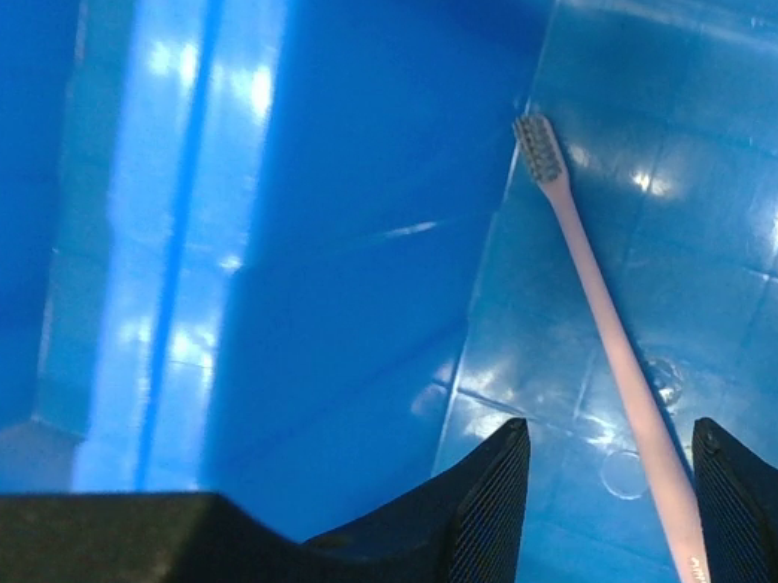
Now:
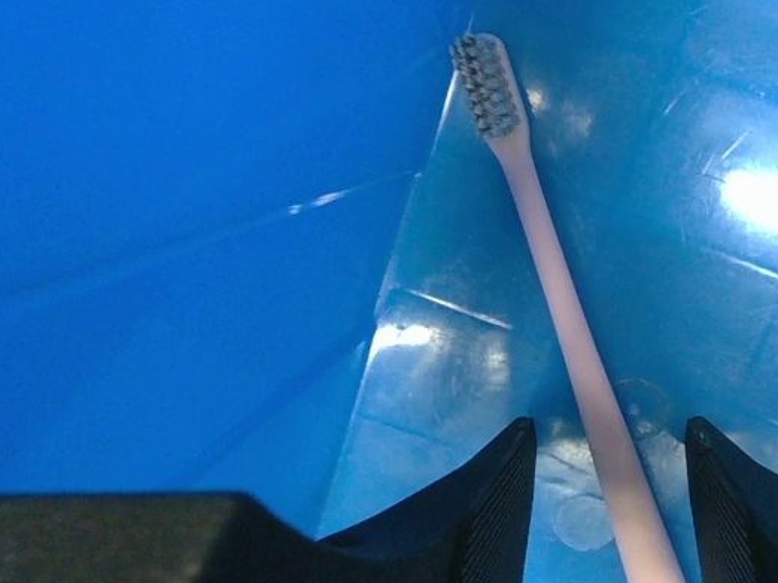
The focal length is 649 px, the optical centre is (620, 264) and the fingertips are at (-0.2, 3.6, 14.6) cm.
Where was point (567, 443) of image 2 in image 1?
[610, 406]
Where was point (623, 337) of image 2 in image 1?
[648, 327]
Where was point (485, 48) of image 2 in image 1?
[535, 124]
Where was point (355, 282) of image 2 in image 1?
[454, 288]
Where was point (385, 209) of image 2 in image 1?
[470, 238]
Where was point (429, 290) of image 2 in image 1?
[506, 296]
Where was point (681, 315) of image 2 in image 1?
[690, 307]
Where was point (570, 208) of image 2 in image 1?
[601, 231]
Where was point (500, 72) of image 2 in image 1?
[546, 138]
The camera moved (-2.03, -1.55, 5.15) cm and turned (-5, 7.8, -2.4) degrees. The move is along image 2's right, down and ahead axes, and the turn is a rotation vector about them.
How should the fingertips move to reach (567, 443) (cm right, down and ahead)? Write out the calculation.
Same point in image 1: (610, 406)
Lens distortion: small
With the camera's turn undone = (610, 406) rotated by (5, -7.8, 2.4) degrees = (517, 346)
Parallax in y = 346 - 443 = -97 px
Pixels from centre = 346 - 264 = 82 px
Depth = (focal length · move down - pixels from centre · move ahead) / parallax = (649 · (-1.55) - 82 · 5.15) / (-97) = (-1005.95 - 422.3) / (-97) = -1428.25 / (-97) = 14.7 cm
Right of the camera = (x - centre x) · depth / focal length = (567 - 620) · 14.7 / 649 = -1.2 cm
Down from the camera = (y - centre y) · depth / focal length = (443 - 264) · 14.7 / 649 = 4.1 cm
From the fingertips = (right, down, depth) - fingertips = (-1.2, 4.1, 14.7) - (-0.2, 3.6, 14.6) = (-1.0, 0.5, 0.1) cm
Between the fingers? yes
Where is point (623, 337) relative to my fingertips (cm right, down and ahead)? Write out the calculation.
Same point in image 1: (648, 327)
Lens distortion: small
With the camera's turn undone = (648, 327) rotated by (5, -7.8, 2.4) degrees = (558, 269)
Parallax in y = 269 - 337 = -68 px
Pixels from centre = 269 - 264 = 5 px
Depth = (focal length · move down - pixels from centre · move ahead) / parallax = (649 · (-1.55) - 5 · 5.15) / (-68) = (-1005.95 - 25.75) / (-68) = -1031.7 / (-68) = 15.2 cm
Right of the camera = (x - centre x) · depth / focal length = (623 - 620) · 15.2 / 649 = 0.1 cm
Down from the camera = (y - centre y) · depth / focal length = (337 - 264) · 15.2 / 649 = 1.7 cm
From the fingertips = (right, down, depth) - fingertips = (0.1, 1.7, 15.2) - (-0.2, 3.6, 14.6) = (0.3, -1.9, 0.6) cm
Between the fingers? no
